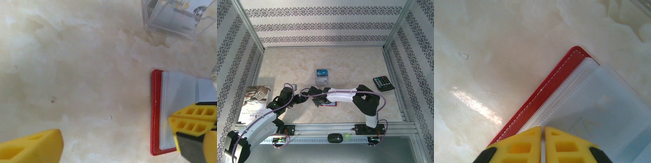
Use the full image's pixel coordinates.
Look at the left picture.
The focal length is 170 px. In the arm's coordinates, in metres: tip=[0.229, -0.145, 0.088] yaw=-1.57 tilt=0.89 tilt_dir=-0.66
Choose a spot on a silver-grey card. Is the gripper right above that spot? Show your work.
Silver-grey card: pixel (185, 11)
Where the gripper would land: (83, 127)
Offset right in the image ≈ 0.118 m
Offset up in the image ≈ 0.150 m
Image right, in the arm's axes = (cos(yaw), sin(yaw)) = (cos(-1.57), sin(-1.57)) = (0.001, -1.000)
Image up, in the arm's axes = (-sin(yaw), cos(yaw)) = (1.000, 0.001)
Move = offset right * image right + offset up * image up = 0.118 * (0.001, -1.000) + 0.150 * (1.000, 0.001) = (0.150, -0.118) m
Target = tip + move = (0.229, -0.145) + (0.150, -0.118) = (0.379, -0.263) m
Distance to move = sqrt(0.150^2 + (-0.118)^2) = 0.191 m
Lined up (within 0.02 m)? 0.191 >= 0.02, so no
